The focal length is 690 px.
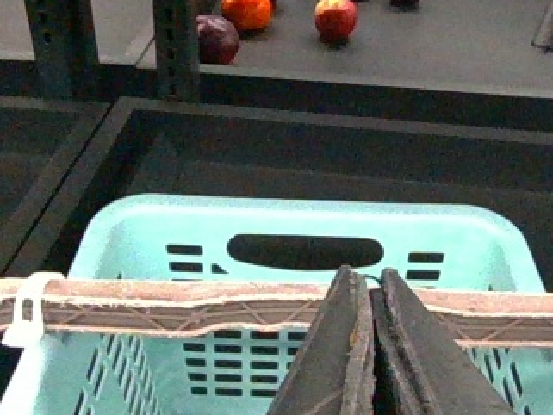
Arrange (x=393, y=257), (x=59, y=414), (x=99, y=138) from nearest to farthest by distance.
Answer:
(x=59, y=414) → (x=393, y=257) → (x=99, y=138)

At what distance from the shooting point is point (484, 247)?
0.474 m

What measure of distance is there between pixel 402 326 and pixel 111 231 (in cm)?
40.0

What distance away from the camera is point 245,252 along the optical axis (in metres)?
0.498

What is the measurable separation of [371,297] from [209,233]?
15.78 inches

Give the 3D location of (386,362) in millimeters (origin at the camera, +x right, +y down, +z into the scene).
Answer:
(14, 19, 86)

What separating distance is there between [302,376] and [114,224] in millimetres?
410

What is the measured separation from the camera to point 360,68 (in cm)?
112.6

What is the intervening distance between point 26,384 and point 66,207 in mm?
357

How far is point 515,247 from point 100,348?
10.73 inches

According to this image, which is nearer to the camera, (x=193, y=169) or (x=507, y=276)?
(x=507, y=276)

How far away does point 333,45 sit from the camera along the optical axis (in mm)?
1201

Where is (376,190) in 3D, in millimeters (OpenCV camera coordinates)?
(121, -22, 826)

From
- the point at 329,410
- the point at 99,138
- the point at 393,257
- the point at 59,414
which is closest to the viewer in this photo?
the point at 329,410

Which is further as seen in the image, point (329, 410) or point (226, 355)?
point (226, 355)

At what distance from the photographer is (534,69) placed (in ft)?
3.668

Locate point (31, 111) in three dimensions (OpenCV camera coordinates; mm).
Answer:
(-305, -121, 862)

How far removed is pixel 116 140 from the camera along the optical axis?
2.573ft

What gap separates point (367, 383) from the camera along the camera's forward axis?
0.253 feet

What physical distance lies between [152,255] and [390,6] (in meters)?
1.024

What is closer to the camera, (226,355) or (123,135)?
(226,355)

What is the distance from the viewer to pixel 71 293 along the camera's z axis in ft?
0.840

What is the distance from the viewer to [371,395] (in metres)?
0.079
